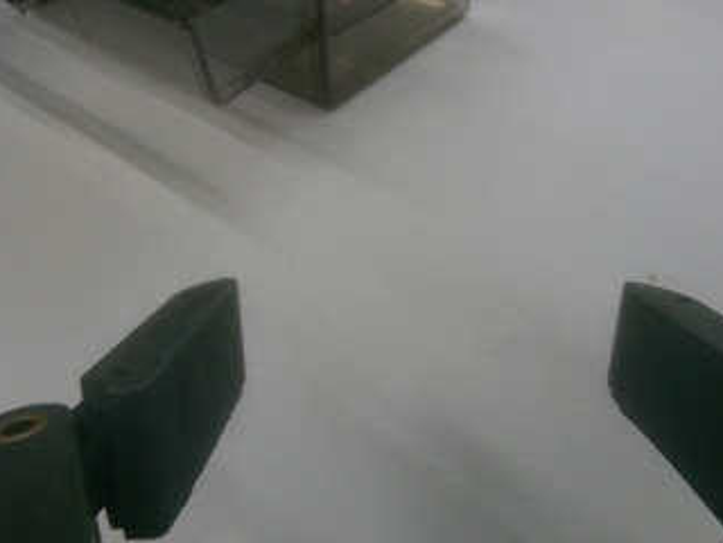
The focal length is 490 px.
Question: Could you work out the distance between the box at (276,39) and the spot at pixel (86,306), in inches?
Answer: 5.1 inches.

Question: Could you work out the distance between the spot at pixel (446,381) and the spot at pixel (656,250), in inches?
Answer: 4.1 inches.

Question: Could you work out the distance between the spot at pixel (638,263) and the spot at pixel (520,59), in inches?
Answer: 5.8 inches.

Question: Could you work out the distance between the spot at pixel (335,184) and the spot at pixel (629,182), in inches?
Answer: 5.1 inches.

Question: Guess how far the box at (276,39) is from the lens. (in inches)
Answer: 8.1 inches.

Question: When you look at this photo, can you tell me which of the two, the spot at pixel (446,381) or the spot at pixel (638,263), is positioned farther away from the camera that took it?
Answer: The spot at pixel (638,263).

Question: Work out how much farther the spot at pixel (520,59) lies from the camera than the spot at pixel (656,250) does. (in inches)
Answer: 3.3 inches.

